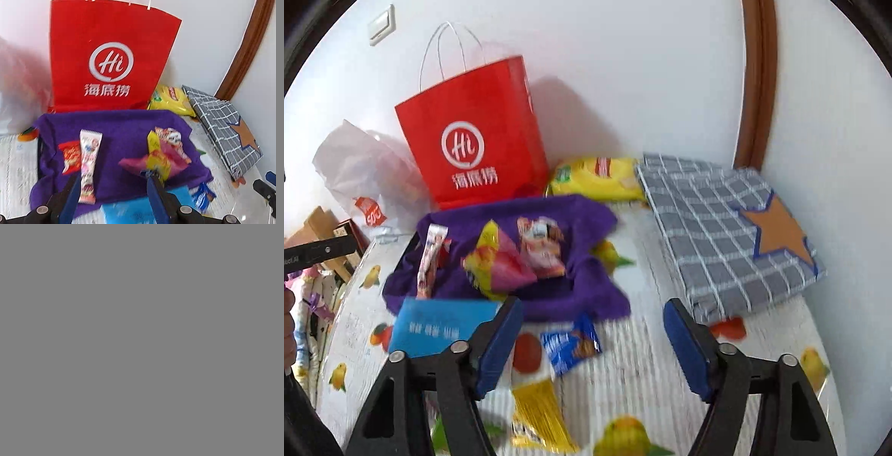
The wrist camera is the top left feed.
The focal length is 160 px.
the red paper bag seen at (111, 61) z-depth (cm): 29.3
the yellow-pink bag seen at (154, 162) distance to camera (cm): 26.8
the cartoon packet seen at (168, 137) z distance from camera (cm): 33.3
the red packet seen at (70, 156) vs the purple cloth seen at (122, 129) farther: purple cloth
direct distance the cartoon packet seen at (168, 137)–the yellow-pink bag seen at (154, 162) (cm): 8.0
range offset point (40, 61) behind the long white-pink packet seen at (88, 163) (cm): 8.8
